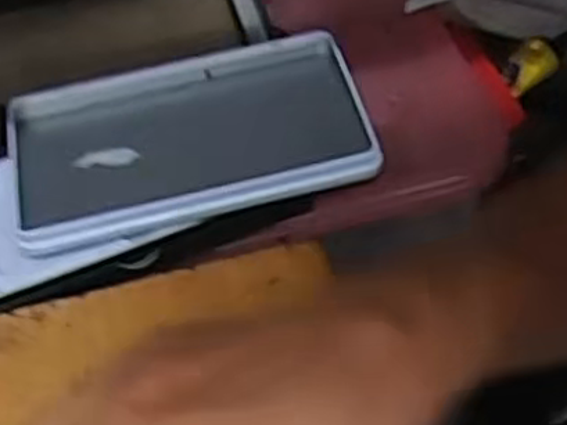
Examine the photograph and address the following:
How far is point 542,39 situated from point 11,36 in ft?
1.10

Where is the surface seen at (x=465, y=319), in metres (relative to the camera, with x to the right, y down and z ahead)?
(0.055, 0.032, 0.278)

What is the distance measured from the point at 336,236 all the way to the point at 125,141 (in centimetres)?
11.9

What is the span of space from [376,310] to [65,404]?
0.10 metres

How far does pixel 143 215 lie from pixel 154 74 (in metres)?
0.10

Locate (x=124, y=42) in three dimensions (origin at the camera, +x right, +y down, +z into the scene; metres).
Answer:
(-0.093, -0.100, 0.532)

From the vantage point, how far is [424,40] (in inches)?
20.91

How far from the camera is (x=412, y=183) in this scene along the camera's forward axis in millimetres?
464

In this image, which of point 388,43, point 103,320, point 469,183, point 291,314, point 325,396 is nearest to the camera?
point 325,396

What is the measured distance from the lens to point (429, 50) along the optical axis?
52.7cm

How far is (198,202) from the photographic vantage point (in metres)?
0.43

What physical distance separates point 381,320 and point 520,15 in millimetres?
384

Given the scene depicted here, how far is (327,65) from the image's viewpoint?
48.8cm

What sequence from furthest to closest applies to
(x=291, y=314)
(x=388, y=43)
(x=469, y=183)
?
(x=388, y=43) > (x=469, y=183) > (x=291, y=314)

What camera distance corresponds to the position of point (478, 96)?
0.53 metres

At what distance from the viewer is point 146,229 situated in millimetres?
430

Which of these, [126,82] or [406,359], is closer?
[406,359]

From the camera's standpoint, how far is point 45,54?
1.714 ft

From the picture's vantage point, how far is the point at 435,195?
46.7cm

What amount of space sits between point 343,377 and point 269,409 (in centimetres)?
2.3

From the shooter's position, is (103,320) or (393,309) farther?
(103,320)

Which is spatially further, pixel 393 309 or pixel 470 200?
pixel 470 200

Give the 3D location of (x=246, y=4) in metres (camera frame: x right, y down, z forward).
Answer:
(-0.022, -0.123, 0.542)
